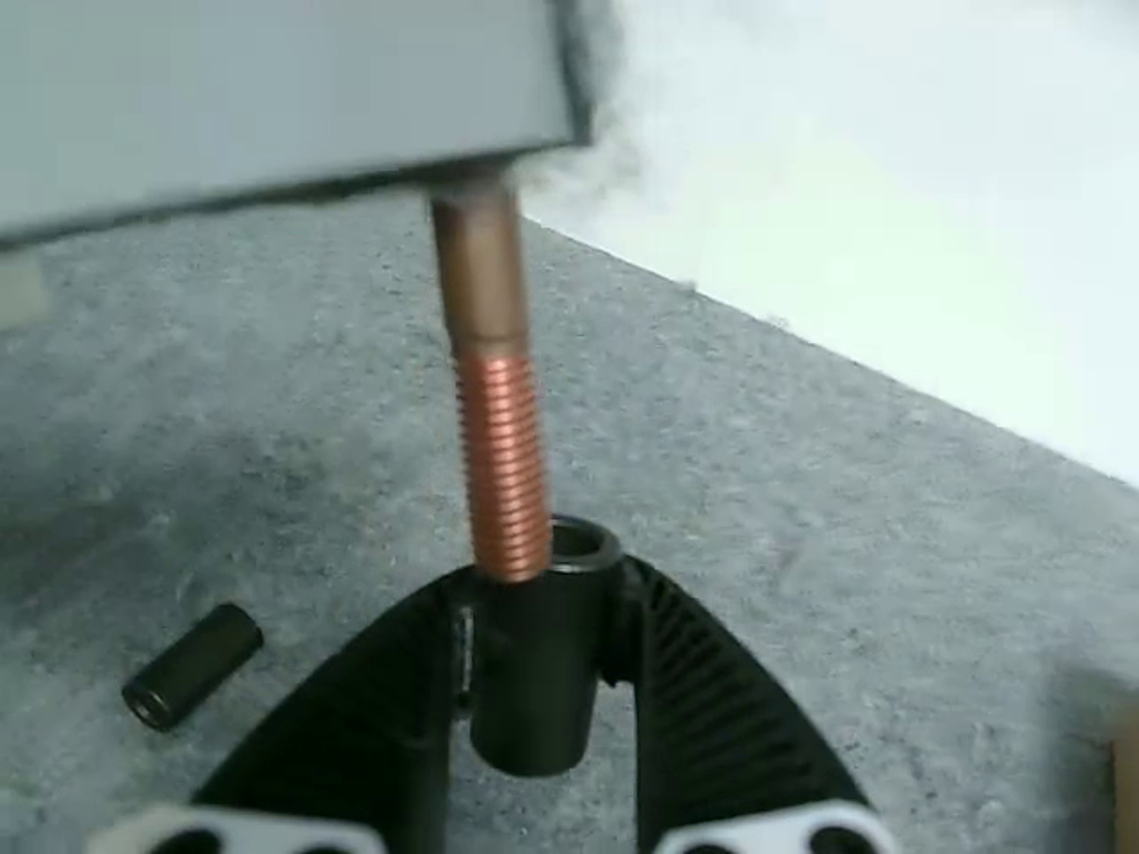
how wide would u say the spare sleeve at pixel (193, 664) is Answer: Just about 1.7 centimetres.
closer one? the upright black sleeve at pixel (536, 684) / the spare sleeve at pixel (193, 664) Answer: Looks like the upright black sleeve.
